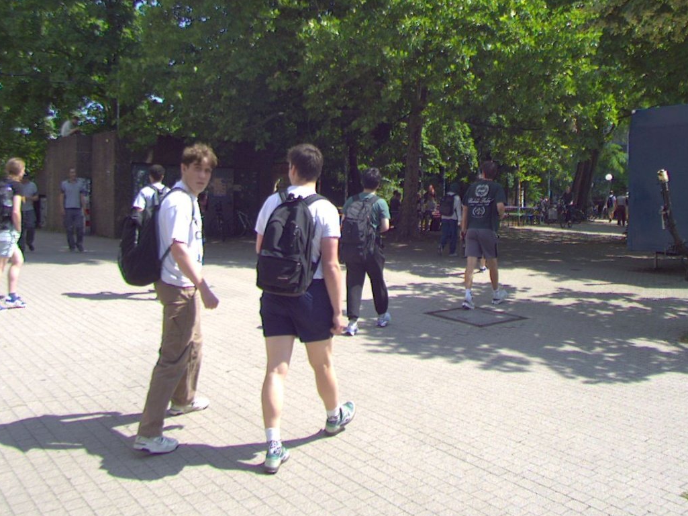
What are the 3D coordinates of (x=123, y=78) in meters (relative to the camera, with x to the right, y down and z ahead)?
(-6.35, -4.97, 18.94)

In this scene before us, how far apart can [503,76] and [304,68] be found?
12.9 ft

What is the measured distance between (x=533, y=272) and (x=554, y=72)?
11.9 ft

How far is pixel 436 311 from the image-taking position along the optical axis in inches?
326

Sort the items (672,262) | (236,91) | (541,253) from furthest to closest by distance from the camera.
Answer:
(236,91), (541,253), (672,262)

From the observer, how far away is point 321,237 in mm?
3765

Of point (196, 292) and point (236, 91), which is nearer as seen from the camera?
point (196, 292)

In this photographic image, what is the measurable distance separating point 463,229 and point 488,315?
53.2 inches

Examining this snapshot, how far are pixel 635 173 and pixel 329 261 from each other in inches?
410

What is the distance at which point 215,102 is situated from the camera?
17.1m

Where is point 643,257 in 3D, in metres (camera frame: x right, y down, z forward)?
(6.72, -0.02, 14.98)

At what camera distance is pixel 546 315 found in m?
8.26

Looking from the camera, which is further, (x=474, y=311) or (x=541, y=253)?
(x=541, y=253)

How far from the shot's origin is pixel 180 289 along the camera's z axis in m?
3.95

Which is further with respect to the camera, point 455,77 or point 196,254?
point 455,77

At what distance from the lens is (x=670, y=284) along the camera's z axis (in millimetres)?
10837

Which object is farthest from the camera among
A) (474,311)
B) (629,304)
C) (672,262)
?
(672,262)

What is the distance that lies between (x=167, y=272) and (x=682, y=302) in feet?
25.4

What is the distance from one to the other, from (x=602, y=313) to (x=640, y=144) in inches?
205

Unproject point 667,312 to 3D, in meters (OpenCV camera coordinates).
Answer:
(4.13, 0.66, 8.56)

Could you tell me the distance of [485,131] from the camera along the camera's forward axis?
24187mm

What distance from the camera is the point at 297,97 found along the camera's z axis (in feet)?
57.2

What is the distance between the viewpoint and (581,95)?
1323 cm
